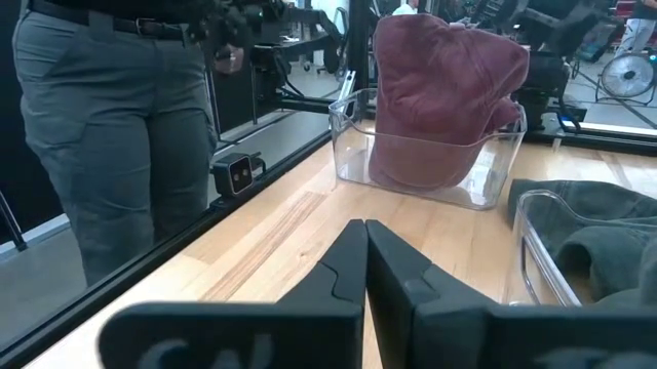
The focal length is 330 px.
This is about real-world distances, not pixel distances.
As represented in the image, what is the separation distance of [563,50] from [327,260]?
1.811ft

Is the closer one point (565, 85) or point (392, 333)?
point (392, 333)

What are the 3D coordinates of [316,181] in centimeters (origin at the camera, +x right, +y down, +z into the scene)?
(-1.3, -0.5, 51.0)

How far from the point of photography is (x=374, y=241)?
3.39 inches

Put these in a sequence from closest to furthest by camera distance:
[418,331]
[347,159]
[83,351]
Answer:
[418,331]
[83,351]
[347,159]

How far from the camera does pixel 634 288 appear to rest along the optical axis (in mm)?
257

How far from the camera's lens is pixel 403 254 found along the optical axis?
0.253 ft

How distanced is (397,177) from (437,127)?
9.0cm

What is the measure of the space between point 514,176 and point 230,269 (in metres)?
0.449

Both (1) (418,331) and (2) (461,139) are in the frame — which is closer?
(1) (418,331)

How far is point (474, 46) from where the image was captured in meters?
0.370

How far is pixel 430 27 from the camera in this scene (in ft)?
1.246

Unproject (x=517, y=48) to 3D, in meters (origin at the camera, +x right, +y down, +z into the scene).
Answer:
(0.211, -0.149, 0.359)

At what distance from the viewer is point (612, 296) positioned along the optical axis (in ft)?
0.868

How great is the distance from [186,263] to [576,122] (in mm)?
725

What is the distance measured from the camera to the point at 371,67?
749 millimetres

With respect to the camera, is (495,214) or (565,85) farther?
(565,85)

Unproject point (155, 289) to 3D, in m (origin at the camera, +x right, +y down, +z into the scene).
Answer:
(-0.160, 0.098, 0.310)

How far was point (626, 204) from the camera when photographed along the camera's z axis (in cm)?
35.8

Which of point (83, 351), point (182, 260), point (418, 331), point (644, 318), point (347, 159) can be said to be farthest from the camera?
point (347, 159)

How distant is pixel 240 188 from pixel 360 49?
0.462 metres

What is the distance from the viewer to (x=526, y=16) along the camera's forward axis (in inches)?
18.55

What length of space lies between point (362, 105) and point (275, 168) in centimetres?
18.1
